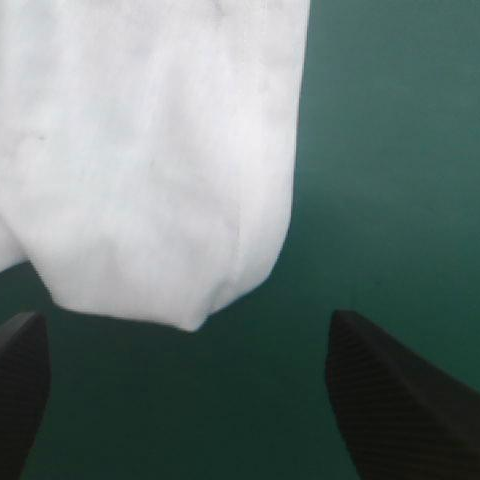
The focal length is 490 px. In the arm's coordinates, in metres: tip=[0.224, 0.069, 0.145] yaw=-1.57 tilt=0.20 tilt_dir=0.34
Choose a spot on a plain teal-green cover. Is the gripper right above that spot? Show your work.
Plain teal-green cover: at (394, 239)
Going straight down, the gripper lands at: (193, 280)
Offset right in the picture ≈ 0.072 m
Offset up in the picture ≈ 0.016 m
Picture right, in the arm's axes = (cos(yaw), sin(yaw)) = (cos(-1.57), sin(-1.57)) = (0.001, -1.000)
Picture up, in the arm's axes = (-sin(yaw), cos(yaw)) = (1.000, 0.001)
Move = offset right × picture right + offset up × picture up = 0.072 × (0.001, -1.000) + 0.016 × (1.000, 0.001) = (0.016, -0.072) m
Target = tip + move = (0.224, 0.069) + (0.016, -0.072) = (0.240, -0.003) m
Distance to move = √(0.016² + (-0.072)²) = 0.074 m
Lined up (within 0.02 m)? 0.074 ≥ 0.02, so no
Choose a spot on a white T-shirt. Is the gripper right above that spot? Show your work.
White T-shirt: at (105, 142)
Going straight down, the gripper lands at: (193, 280)
Offset right in the picture ≈ -0.032 m
Offset up in the picture ≈ 0.048 m
Picture right, in the arm's axes = (cos(yaw), sin(yaw)) = (cos(-1.57), sin(-1.57)) = (0.001, -1.000)
Picture up, in the arm's axes = (-sin(yaw), cos(yaw)) = (1.000, 0.001)
Move = offset right × picture right + offset up × picture up = -0.032 × (0.001, -1.000) + 0.048 × (1.000, 0.001) = (0.048, 0.032) m
Target = tip + move = (0.224, 0.069) + (0.048, 0.032) = (0.272, 0.101) m
Distance to move = √(0.048² + 0.032²) = 0.058 m
Lined up (within 0.02 m)? 0.058 ≥ 0.02, so no
